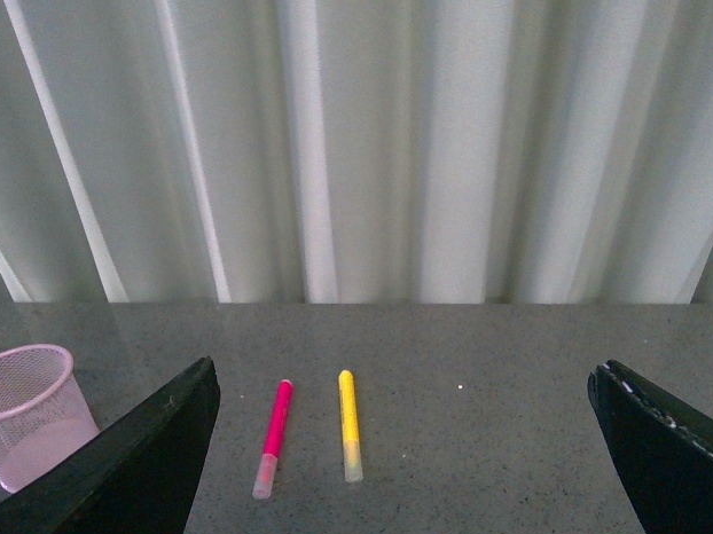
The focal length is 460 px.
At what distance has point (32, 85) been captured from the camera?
546 mm

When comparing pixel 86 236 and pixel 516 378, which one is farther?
pixel 86 236

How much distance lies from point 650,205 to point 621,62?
0.207 meters

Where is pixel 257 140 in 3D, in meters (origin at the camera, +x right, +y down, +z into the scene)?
(-0.125, -0.159, 0.576)

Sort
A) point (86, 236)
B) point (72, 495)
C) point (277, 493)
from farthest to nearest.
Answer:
point (86, 236)
point (277, 493)
point (72, 495)

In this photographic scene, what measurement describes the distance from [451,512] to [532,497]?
72mm

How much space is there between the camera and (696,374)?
0.512m

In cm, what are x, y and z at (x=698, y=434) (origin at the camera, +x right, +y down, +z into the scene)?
(5.5, 2.7, 7.1)

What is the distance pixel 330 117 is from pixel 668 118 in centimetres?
41.0

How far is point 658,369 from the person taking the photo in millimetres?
521

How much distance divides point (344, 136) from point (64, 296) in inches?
19.89

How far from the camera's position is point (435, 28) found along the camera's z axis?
0.494 metres

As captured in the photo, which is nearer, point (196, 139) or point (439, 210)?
point (196, 139)

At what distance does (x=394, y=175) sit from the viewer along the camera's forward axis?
0.598 meters

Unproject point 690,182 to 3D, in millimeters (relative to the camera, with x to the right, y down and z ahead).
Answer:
(412, -104, 555)

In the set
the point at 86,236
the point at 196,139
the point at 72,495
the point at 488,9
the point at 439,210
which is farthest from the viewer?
the point at 86,236

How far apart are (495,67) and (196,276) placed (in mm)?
496

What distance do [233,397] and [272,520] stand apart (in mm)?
157

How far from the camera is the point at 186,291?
2.322 ft

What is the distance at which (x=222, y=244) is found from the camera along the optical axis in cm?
61.2

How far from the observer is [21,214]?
2.040ft

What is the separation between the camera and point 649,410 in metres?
0.079

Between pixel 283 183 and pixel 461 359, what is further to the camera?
pixel 283 183
